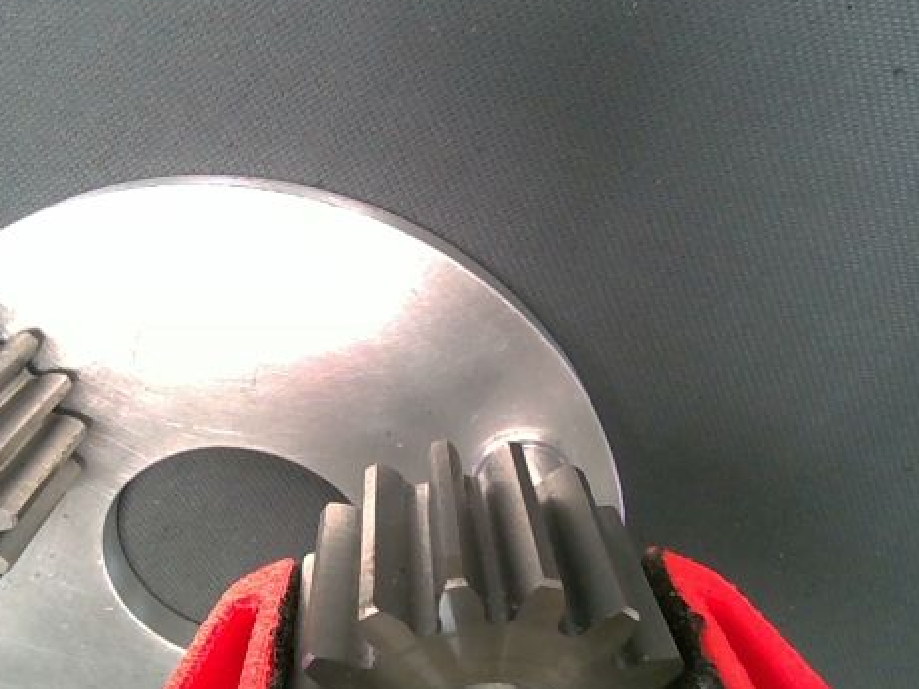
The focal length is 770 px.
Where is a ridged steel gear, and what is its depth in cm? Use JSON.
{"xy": [489, 656], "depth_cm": 7.5}
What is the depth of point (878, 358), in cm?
12.5
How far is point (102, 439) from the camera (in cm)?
12.6
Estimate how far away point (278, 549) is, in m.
0.15
